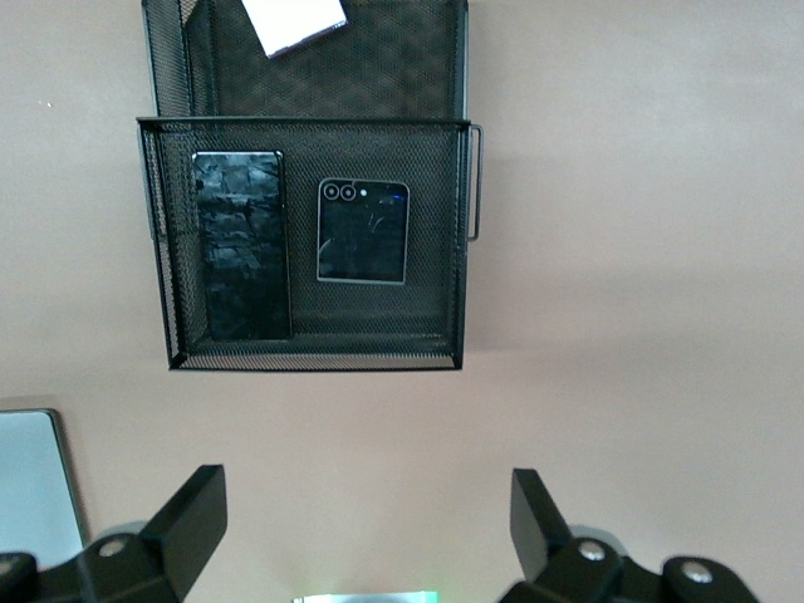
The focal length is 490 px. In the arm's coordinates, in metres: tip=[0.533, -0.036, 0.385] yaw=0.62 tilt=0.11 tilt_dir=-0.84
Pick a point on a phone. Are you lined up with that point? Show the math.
Phone: pixel (364, 214)
Where the gripper would land: (387, 281)
Error right in the picture ≈ -0.015 m
Error up in the picture ≈ 0.078 m
Picture right, in the arm's axes = (cos(yaw), sin(yaw)) = (cos(0.62), sin(0.62)) = (0.814, 0.581)
Picture up, in the arm's axes = (-sin(yaw), cos(yaw)) = (-0.581, 0.814)
Move = error right × picture right + error up × picture up = -0.015 × (0.814, 0.581) + 0.078 × (-0.581, 0.814) = (-0.058, 0.055) m
New position = tip + move = (0.533, -0.036) + (-0.058, 0.055) = (0.475, 0.019) m
Distance to move = √((-0.058)² + 0.055²) = 0.080 m
Lined up (within 0.02 m)? 0.080 ≥ 0.02, so no
